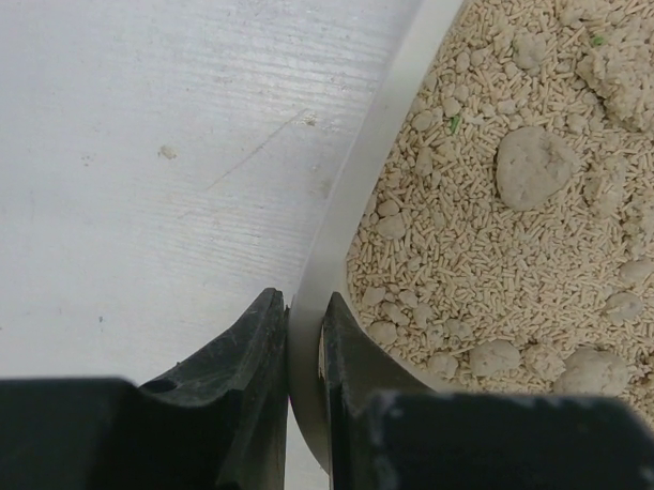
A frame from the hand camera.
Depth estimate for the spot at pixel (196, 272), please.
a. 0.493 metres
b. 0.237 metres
b. 0.237 metres
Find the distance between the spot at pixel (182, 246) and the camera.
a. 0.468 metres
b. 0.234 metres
b. 0.234 metres
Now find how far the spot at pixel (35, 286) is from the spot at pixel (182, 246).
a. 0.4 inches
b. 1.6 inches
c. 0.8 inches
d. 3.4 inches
d. 3.4 inches
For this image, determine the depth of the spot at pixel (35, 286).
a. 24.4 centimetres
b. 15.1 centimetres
a. 24.4 centimetres
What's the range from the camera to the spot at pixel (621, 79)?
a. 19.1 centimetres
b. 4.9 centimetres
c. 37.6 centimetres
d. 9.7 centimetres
a. 19.1 centimetres
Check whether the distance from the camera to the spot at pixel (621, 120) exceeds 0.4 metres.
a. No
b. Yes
a. No
